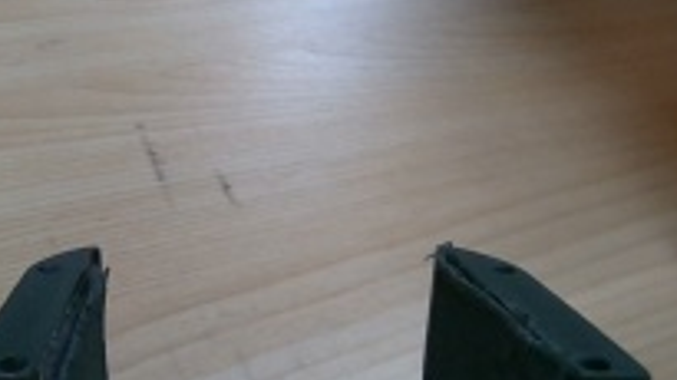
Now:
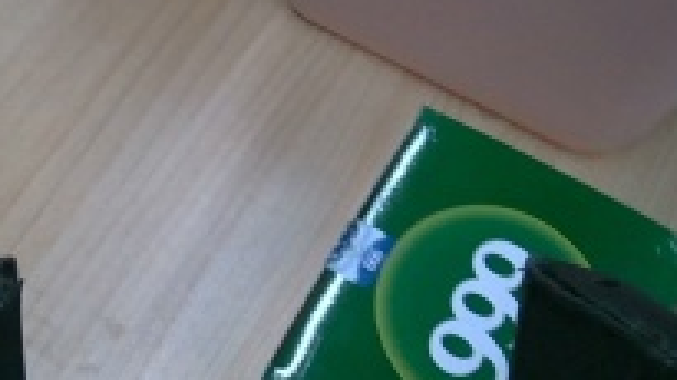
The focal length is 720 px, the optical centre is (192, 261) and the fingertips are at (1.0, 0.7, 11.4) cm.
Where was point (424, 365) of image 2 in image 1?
out of view
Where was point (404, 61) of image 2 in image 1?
out of view
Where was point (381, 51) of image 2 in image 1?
out of view
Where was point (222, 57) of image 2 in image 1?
[596, 269]
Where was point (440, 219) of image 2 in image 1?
out of view
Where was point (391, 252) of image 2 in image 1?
out of view
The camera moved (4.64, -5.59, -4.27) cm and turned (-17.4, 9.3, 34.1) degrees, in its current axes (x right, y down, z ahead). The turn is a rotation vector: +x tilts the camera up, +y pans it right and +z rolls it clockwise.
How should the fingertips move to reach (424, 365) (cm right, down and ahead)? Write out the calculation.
In image 1: out of view, so can't triangulate
Depth: about 16.5 cm
Right of the camera = (x - centre x) * depth / focal length = (424 - 192) * 16.5 / 720 = 5.3 cm
Down from the camera = (y - centre y) * depth / focal length = (365 - 261) * 16.5 / 720 = 2.4 cm
From the fingertips = (right, down, depth) - fingertips = (5.3, 2.4, 16.5) - (1.0, 0.7, 11.4) = (4.3, 1.7, 5.1) cm
Is that point where the fingertips would close? no
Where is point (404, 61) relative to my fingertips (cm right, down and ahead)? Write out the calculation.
In image 1: out of view, so can't triangulate
Depth: about 27.7 cm
Right of the camera = (x - centre x) * depth / focal length = (404 - 192) * 27.7 / 720 = 8.2 cm
Down from the camera = (y - centre y) * depth / focal length = (61 - 261) * 27.7 / 720 = -7.7 cm
From the fingertips = (right, down, depth) - fingertips = (8.2, -7.7, 27.7) - (1.0, 0.7, 11.4) = (7.2, -8.4, 16.3) cm
Is that point where the fingertips would close? no
